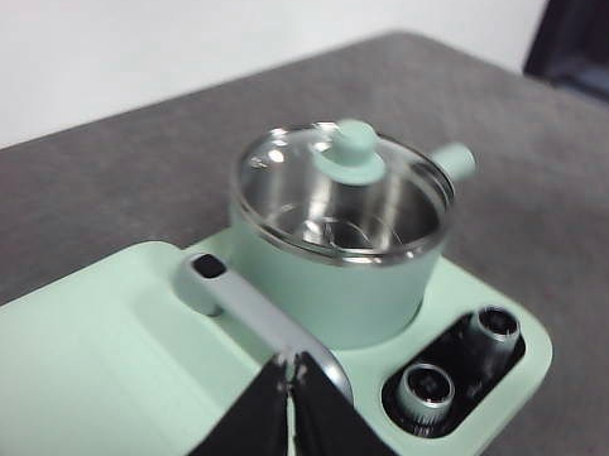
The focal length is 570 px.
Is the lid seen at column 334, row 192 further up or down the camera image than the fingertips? Up
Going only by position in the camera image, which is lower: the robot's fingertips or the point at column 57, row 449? The point at column 57, row 449
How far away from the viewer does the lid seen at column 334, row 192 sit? 46.9 centimeters
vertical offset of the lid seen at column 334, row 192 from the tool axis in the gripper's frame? Down: 6.1 centimeters
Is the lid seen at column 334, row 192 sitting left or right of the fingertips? Right
